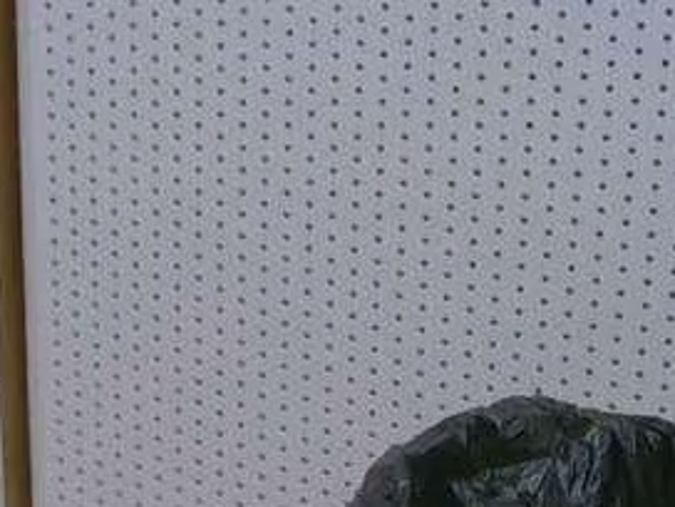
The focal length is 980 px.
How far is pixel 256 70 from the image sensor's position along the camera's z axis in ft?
2.384

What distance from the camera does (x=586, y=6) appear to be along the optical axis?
0.680 m

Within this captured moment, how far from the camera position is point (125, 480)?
0.764 m

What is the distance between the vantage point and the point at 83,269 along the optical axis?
76.1cm

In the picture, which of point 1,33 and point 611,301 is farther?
point 1,33

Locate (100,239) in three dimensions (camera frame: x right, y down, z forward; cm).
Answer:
(-18.3, -1.0, 75.7)

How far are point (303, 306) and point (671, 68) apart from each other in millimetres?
295

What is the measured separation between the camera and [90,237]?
0.759m

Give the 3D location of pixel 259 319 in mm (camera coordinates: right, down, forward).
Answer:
(-59, 50, 735)

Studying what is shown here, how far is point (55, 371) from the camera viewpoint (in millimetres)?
771

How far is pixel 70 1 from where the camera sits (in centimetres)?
75.2

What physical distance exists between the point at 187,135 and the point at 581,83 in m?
0.281

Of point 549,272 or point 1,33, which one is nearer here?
point 549,272

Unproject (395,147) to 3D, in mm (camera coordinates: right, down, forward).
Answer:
(40, -72, 709)

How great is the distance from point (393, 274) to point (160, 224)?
182 mm

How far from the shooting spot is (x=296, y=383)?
73.1 centimetres

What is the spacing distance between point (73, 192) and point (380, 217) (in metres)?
0.240

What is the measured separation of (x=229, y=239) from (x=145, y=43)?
6.15 inches

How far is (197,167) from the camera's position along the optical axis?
2.426 ft

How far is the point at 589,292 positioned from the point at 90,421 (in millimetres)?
395
